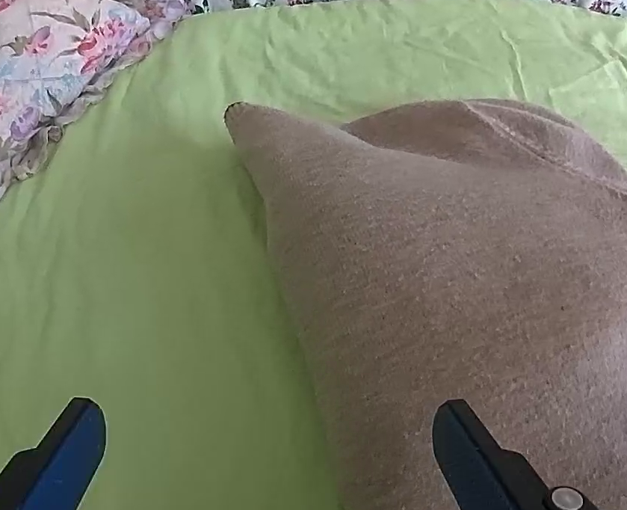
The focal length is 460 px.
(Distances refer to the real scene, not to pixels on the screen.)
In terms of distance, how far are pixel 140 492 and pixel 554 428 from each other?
0.619 feet

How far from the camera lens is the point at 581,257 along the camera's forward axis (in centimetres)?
19.5

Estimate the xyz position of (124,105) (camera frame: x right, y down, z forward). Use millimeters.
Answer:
(-191, -157, 431)

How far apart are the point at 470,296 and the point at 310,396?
0.299 feet

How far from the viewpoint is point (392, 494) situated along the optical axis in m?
0.145

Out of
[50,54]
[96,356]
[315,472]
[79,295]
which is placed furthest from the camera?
[50,54]

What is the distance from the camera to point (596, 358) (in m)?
0.166

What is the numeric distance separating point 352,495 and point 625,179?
9.34 inches

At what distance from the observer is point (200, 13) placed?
0.540m

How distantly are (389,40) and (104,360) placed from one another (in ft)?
1.315

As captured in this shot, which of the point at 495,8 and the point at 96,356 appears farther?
the point at 495,8

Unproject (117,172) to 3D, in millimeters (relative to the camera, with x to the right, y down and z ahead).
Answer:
(-166, -73, 368)

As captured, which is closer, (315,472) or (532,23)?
(315,472)

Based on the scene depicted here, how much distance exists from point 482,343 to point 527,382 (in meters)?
0.024

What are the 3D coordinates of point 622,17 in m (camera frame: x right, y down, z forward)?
(0.424, -0.322, 0.462)

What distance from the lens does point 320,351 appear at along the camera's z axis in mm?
187

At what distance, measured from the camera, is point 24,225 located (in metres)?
0.347

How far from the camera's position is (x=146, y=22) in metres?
0.509

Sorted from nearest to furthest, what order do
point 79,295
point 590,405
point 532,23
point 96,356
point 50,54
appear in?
point 590,405 → point 96,356 → point 79,295 → point 50,54 → point 532,23

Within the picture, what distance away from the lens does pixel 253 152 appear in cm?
28.5

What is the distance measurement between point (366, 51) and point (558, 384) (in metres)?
0.376

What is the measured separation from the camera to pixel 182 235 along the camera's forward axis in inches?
12.11

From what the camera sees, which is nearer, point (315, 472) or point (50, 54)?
point (315, 472)
